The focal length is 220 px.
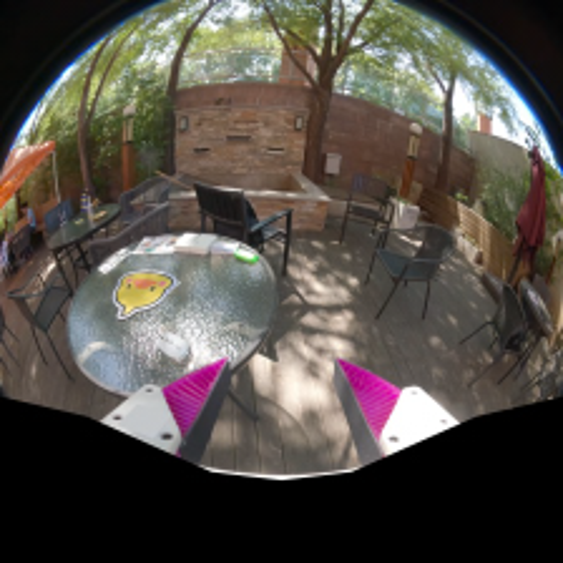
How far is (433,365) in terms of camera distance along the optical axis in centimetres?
128.3

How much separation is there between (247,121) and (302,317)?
150.42 inches

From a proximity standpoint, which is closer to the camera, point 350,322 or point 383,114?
point 350,322

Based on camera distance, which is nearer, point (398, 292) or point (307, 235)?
point (398, 292)

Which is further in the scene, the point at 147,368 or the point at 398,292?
the point at 398,292

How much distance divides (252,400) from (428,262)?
1449mm

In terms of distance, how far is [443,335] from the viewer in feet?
5.026

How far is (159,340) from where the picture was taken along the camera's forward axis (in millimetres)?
469

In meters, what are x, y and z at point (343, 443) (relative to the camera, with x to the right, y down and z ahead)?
(0.321, 0.854, 0.879)

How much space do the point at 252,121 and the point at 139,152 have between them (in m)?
2.190

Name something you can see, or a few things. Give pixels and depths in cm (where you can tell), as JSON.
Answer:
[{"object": "round glass table", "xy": [227, 315]}, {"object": "brick wall", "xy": [252, 126], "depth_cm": 342.8}, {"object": "yellow mat", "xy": [144, 292], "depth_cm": 61.8}]

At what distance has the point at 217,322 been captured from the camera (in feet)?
1.862

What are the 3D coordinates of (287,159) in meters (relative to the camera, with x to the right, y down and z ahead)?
(0.118, -2.428, 3.940)

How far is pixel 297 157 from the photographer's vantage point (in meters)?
3.928

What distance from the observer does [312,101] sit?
318.8 cm

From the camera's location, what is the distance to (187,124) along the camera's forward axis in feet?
10.299

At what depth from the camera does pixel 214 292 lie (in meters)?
0.660

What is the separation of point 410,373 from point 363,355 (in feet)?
1.299
